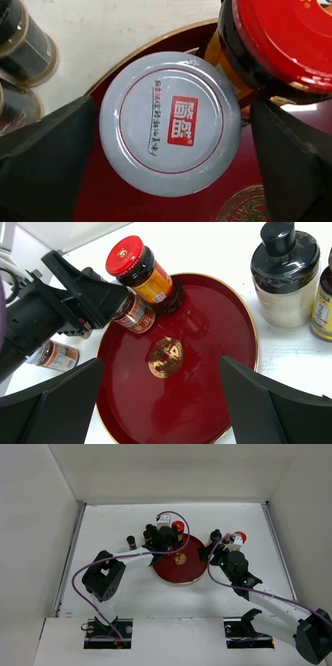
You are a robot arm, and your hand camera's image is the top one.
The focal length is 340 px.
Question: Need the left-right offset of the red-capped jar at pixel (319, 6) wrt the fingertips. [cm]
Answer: Right: 5.3 centimeters

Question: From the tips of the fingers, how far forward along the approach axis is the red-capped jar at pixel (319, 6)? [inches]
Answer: Approx. 0.4 inches

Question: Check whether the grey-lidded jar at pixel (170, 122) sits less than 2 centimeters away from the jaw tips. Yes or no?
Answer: Yes

